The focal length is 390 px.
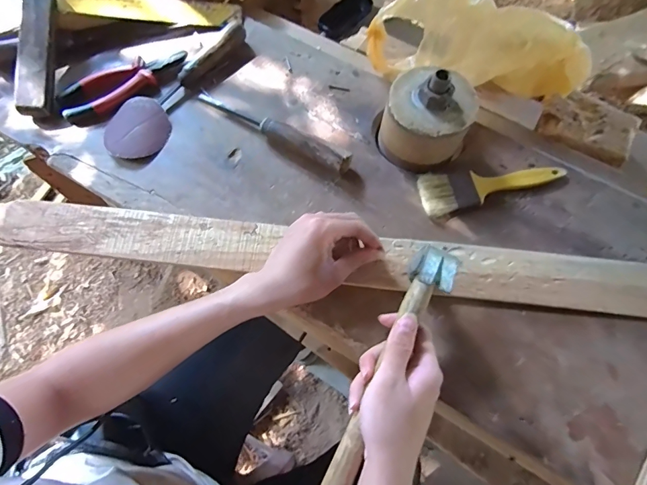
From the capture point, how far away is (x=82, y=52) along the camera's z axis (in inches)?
22.08

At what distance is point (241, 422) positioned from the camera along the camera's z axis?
24.93 inches

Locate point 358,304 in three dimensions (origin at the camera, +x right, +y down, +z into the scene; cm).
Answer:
(3.8, 7.0, 43.7)

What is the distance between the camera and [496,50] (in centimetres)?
49.5

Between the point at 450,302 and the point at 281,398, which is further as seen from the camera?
the point at 281,398

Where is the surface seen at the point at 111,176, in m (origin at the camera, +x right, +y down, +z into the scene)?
(-0.281, -0.088, 0.493)

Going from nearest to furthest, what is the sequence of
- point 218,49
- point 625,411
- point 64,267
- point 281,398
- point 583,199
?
point 625,411 → point 583,199 → point 218,49 → point 281,398 → point 64,267

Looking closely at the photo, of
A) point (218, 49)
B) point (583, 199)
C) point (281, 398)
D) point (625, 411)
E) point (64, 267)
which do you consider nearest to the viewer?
point (625, 411)

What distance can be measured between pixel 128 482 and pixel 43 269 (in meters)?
1.235

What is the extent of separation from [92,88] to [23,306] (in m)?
1.073

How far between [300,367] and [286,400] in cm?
9.7

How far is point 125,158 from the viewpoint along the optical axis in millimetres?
490

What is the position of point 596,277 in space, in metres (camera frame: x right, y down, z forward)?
(0.302, 0.039, 0.449)

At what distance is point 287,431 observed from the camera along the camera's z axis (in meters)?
1.058

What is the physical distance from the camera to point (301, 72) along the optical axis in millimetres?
559

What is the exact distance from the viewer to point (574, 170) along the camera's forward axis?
0.507 meters

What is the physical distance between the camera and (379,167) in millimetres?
506

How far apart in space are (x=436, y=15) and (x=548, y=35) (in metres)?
0.132

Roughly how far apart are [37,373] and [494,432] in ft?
1.480

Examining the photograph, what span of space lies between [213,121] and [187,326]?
29.2 centimetres

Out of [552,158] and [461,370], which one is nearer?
[461,370]

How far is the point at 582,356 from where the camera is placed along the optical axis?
0.419 metres

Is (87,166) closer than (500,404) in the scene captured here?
No
